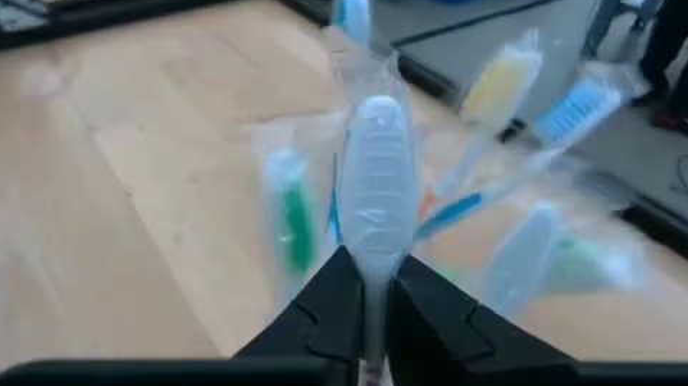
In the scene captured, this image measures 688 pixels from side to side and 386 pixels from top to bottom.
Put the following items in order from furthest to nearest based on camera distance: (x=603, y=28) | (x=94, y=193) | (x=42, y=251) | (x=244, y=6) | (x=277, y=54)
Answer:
1. (x=603, y=28)
2. (x=244, y=6)
3. (x=277, y=54)
4. (x=94, y=193)
5. (x=42, y=251)

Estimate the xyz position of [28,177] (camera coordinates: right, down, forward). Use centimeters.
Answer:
(-24.8, -1.2, 35.2)

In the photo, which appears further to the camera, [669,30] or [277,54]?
[669,30]

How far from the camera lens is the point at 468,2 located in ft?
9.713

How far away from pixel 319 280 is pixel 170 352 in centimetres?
21.2

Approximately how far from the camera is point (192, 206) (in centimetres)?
34.4

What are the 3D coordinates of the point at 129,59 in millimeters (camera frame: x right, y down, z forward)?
(-237, -147, 498)

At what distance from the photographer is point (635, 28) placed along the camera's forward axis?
2.738m

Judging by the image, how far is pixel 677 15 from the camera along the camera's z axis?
76.84 inches

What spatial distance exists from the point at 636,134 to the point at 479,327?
2.274 m

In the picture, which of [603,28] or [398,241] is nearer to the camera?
[398,241]

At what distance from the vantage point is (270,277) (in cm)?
30.3

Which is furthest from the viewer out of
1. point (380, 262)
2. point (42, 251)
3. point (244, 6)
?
point (244, 6)

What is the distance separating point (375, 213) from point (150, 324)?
0.227 metres

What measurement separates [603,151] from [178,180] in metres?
1.915

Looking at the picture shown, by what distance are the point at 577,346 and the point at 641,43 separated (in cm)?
293.0

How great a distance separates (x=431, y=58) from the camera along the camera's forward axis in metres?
2.354

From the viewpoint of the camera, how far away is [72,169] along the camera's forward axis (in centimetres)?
36.3

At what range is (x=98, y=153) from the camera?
380mm

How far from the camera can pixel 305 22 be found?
1.960 feet

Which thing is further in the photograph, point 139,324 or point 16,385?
point 139,324

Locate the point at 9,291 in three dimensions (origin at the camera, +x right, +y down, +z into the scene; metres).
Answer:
(-0.208, 0.061, 0.278)
